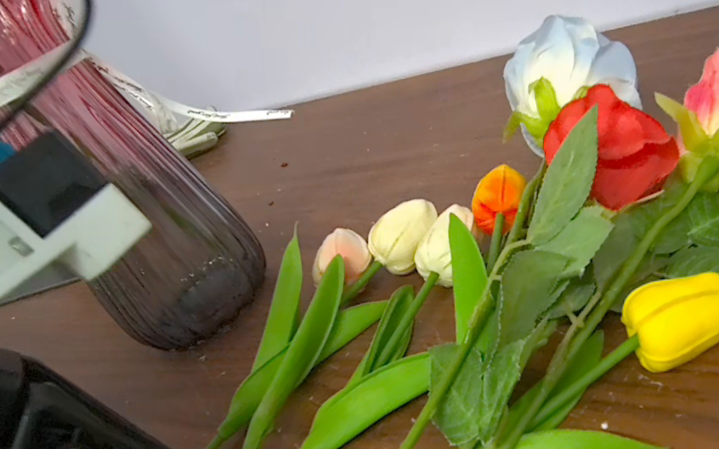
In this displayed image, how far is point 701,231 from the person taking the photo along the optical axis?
25.3 centimetres

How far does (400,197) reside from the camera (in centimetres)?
45.1

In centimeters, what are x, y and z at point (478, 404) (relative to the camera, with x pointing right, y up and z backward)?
(5.3, -7.4, -23.8)

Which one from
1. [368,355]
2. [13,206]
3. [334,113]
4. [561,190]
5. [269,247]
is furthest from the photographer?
[334,113]

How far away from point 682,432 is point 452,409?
0.308 ft

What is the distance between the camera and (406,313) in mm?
325

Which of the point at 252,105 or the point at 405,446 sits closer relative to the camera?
the point at 405,446

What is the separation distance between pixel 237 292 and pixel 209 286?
0.066 ft

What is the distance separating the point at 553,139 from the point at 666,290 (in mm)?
94

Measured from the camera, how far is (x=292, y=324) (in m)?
0.343

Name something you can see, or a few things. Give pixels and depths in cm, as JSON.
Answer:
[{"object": "orange tulip", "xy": [495, 195], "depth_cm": 32.5}, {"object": "yellow tulip", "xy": [680, 315], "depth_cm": 20.8}]

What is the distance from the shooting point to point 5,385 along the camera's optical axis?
8.14 inches

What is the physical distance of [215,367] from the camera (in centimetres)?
38.4

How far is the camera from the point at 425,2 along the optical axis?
59.2cm

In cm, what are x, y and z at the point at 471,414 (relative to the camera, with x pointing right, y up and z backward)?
(4.9, -7.7, -23.5)

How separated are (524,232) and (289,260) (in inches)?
5.98

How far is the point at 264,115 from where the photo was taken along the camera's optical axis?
0.767 meters

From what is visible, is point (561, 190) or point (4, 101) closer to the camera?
point (561, 190)
